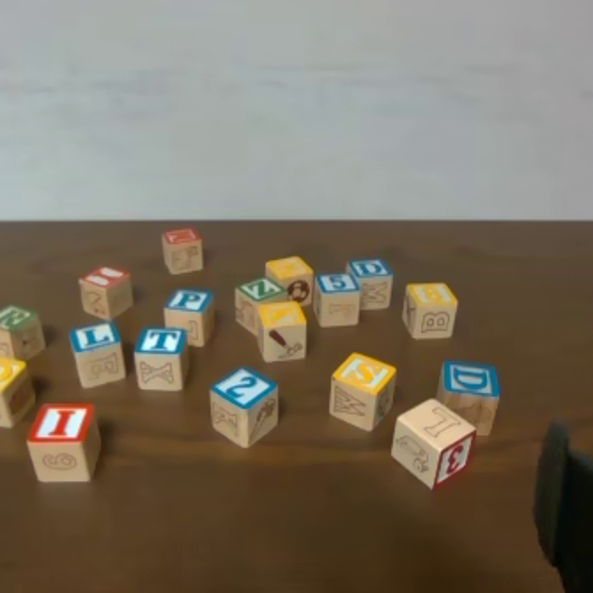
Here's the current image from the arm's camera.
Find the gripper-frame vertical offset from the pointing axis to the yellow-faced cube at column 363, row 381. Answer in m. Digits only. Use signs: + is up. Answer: -0.115
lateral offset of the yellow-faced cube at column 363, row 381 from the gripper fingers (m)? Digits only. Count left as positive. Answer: -0.071
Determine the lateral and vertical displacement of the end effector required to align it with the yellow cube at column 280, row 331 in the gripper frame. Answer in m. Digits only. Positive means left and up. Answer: [-0.025, -0.115]
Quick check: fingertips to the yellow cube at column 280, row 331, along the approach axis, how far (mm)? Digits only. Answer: 282
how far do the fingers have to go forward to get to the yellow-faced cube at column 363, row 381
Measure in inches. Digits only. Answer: 8.6
